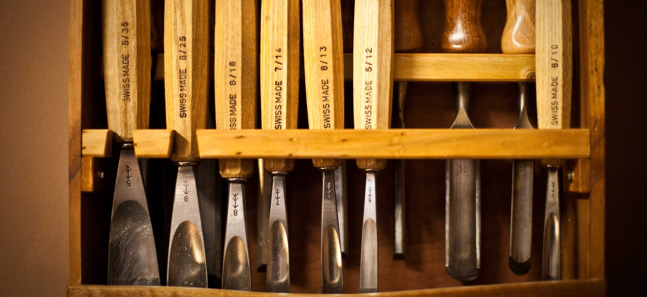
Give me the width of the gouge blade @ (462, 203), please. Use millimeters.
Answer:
25 mm.
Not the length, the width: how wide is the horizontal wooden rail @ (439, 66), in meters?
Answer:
0.016 m.
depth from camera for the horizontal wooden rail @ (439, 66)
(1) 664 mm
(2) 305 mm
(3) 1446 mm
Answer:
2
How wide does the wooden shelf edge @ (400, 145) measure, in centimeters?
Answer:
1.8 cm.
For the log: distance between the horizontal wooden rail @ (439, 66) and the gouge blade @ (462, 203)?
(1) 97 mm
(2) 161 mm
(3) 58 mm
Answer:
1
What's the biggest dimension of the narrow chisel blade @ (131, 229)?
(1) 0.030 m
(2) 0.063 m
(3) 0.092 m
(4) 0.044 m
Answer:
3
